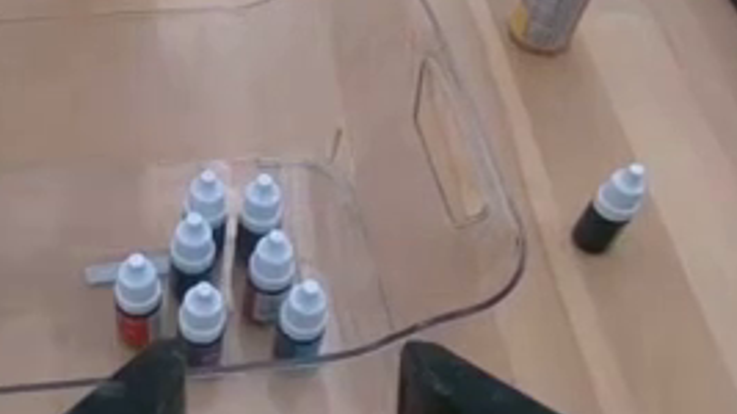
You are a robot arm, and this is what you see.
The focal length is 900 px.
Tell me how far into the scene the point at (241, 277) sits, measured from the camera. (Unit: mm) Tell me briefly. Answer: Roughly 387 mm from the viewpoint.
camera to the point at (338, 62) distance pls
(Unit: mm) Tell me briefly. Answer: Roughly 496 mm from the viewpoint.
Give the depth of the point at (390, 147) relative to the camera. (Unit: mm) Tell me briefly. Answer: Close to 462 mm.
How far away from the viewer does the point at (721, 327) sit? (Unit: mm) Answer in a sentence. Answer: Its depth is about 428 mm.
